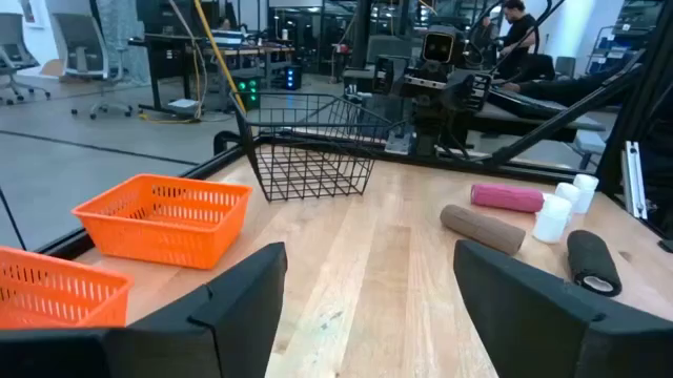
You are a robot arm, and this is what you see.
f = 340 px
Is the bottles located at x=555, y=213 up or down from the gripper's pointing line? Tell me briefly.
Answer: Move down.
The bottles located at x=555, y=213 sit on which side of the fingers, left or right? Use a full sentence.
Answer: For alignment with the bottles located at x=555, y=213, the direction of travel is right.
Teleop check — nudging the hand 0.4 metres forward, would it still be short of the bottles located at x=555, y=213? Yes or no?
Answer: no
